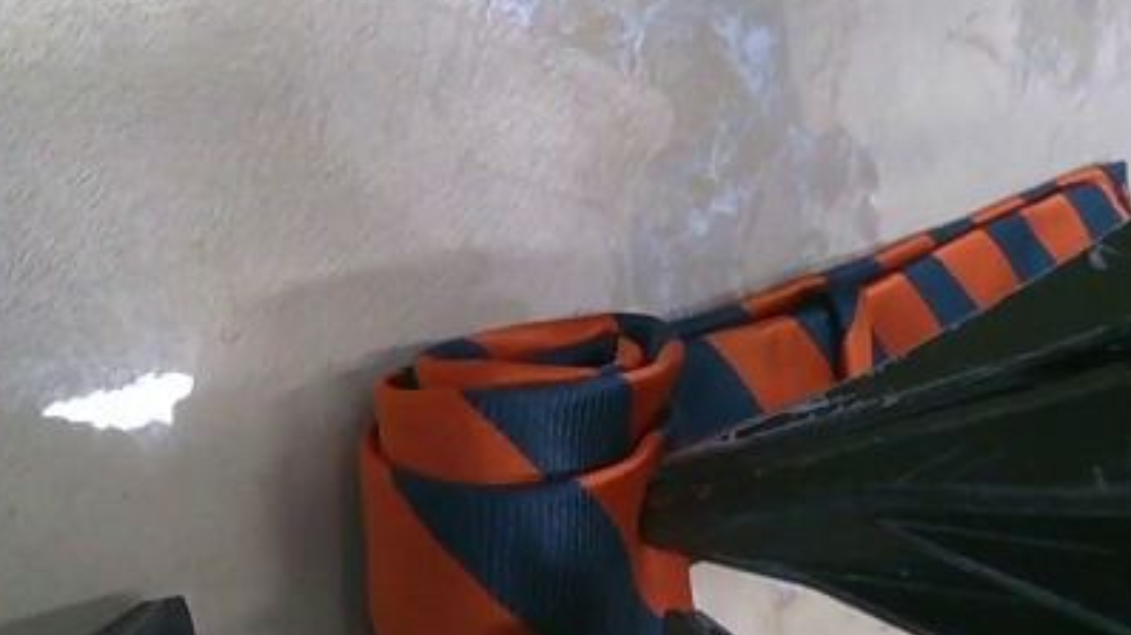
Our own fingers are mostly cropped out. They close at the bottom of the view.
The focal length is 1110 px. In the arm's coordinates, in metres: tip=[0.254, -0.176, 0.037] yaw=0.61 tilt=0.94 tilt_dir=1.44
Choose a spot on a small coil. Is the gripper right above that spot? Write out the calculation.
Small coil: at (508, 579)
Going straight down, the gripper lands at: (377, 609)
Offset right in the picture ≈ 0.013 m
Offset up in the picture ≈ 0.006 m
Picture right, in the arm's axes = (cos(yaw), sin(yaw)) = (cos(0.61), sin(0.61)) = (0.820, 0.573)
Picture up, in the arm's axes = (-sin(yaw), cos(yaw)) = (-0.573, 0.820)
Move = offset right × picture right + offset up × picture up = 0.013 × (0.820, 0.573) + 0.006 × (-0.573, 0.820) = (0.007, 0.012) m
Target = tip + move = (0.254, -0.176) + (0.007, 0.012) = (0.261, -0.164) m
Distance to move = √(0.007² + 0.012²) = 0.014 m
Lined up (within 0.02 m)? 0.014 < 0.02, so yes
